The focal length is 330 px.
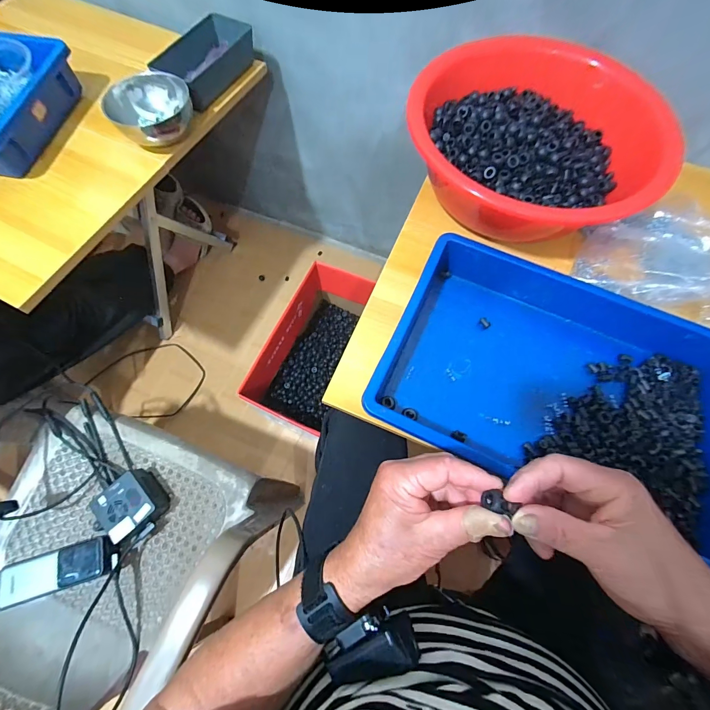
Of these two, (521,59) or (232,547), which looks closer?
(232,547)

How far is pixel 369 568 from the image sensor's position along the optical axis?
232 millimetres

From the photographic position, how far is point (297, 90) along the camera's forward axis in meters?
0.724

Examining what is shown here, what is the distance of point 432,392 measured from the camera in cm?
39.9

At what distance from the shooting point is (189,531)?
522 millimetres

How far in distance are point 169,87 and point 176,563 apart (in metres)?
0.736

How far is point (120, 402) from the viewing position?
90.8 cm

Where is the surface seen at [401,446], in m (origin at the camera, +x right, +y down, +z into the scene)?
(0.056, 0.111, 0.406)

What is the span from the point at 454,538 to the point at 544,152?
49.8 centimetres

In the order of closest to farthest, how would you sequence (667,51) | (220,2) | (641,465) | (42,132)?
(641,465)
(667,51)
(42,132)
(220,2)

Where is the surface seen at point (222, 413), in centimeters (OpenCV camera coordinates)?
(-35.7, 15.8, 89.9)

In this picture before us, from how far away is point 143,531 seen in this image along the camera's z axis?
0.505m

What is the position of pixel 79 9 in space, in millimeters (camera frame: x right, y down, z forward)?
(-590, -741, 718)

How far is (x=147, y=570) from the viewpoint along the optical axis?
0.509 m

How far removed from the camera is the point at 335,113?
73.9 centimetres

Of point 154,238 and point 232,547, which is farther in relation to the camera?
point 154,238

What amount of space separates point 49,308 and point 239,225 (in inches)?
24.37

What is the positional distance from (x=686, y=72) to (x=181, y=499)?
991 millimetres

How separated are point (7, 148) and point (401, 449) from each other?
2.314ft

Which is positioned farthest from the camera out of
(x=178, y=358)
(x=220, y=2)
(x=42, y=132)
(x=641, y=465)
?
(x=178, y=358)

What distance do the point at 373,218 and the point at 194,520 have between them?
2.760 ft

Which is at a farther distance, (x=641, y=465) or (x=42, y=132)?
(x=42, y=132)

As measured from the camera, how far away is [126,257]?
2.725 ft
